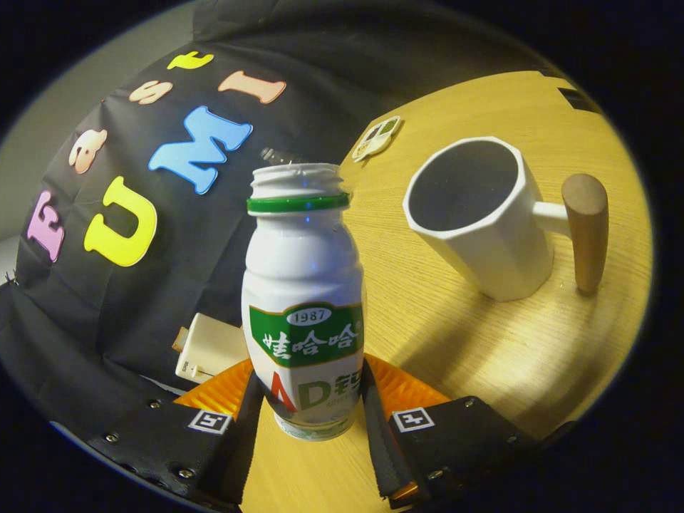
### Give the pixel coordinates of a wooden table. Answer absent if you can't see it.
[494, 342]

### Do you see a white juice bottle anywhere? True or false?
True.

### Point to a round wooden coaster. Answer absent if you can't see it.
absent

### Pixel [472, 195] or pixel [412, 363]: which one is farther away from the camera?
Pixel [412, 363] is further away.

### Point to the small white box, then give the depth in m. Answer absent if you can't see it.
[209, 345], 0.380m

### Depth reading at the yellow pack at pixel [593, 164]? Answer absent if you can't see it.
absent

